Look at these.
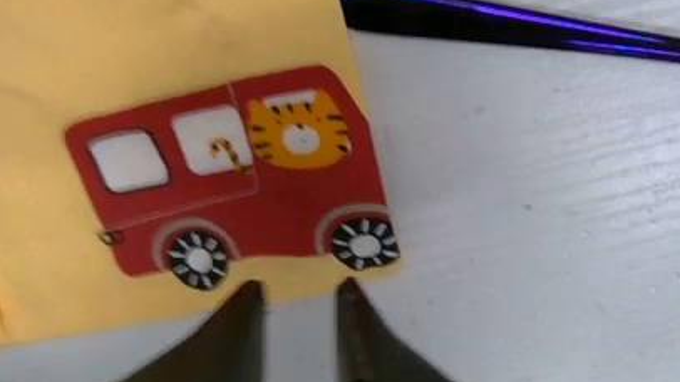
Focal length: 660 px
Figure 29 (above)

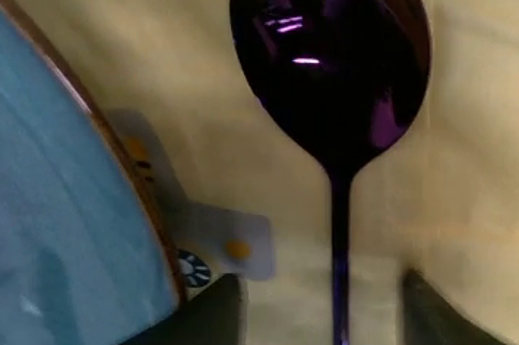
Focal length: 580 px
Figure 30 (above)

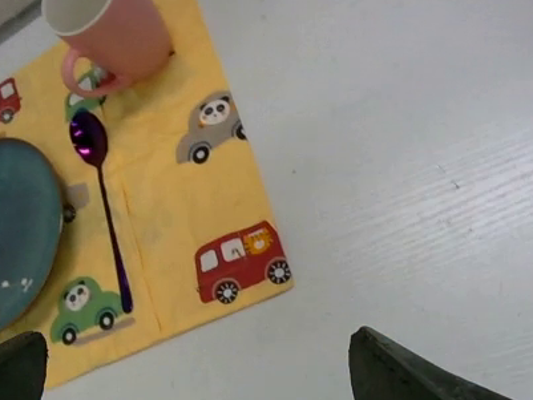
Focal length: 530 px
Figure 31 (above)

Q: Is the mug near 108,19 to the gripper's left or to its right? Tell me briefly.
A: Left, judging by the image.
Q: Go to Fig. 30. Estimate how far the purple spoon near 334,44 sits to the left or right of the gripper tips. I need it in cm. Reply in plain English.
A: Roughly 0.4 cm to the right for the purple spoon near 334,44.
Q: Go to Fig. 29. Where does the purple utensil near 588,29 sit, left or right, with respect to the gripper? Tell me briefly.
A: Pretty sure it's right.
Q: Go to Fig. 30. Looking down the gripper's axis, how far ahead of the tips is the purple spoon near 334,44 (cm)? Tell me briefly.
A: Roughly 2.1 cm.
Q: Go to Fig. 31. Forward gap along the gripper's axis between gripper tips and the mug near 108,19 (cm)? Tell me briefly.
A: I'd say 35.1 cm.
